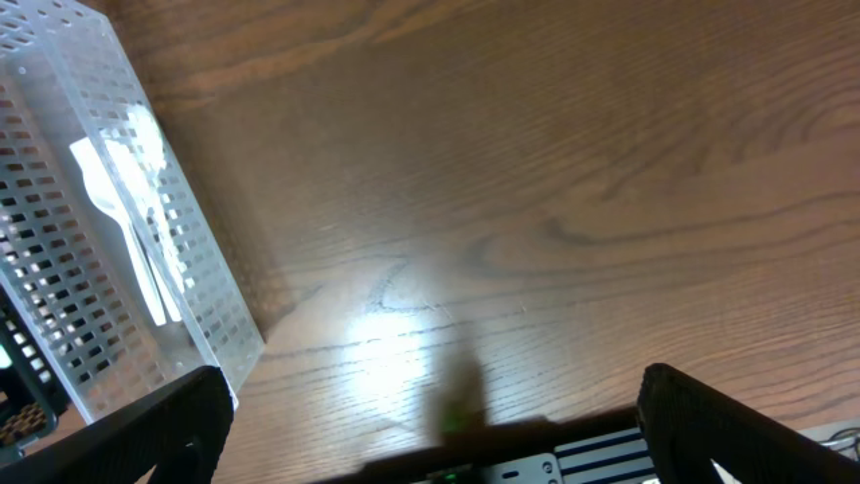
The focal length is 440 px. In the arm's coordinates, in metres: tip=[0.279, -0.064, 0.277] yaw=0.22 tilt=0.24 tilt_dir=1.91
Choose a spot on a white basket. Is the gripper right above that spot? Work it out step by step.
White basket: at (70, 86)
Going straight down, the gripper lands at: (437, 216)
Error right in the picture ≈ -0.241 m
Error up in the picture ≈ 0.096 m
Picture right, in the arm's axes = (cos(yaw), sin(yaw)) = (cos(0.22), sin(0.22)) = (0.976, 0.218)
Picture up, in the arm's axes = (-sin(yaw), cos(yaw)) = (-0.218, 0.976)
Move = error right × picture right + error up × picture up = -0.241 × (0.976, 0.218) + 0.096 × (-0.218, 0.976) = (-0.256, 0.041) m
Target = tip + move = (0.279, -0.064) + (-0.256, 0.041) = (0.023, -0.023) m
Length of the move = √((-0.256)² + 0.041²) = 0.259 m
Lined up (within 0.02 m)? 0.259 ≥ 0.02, so no
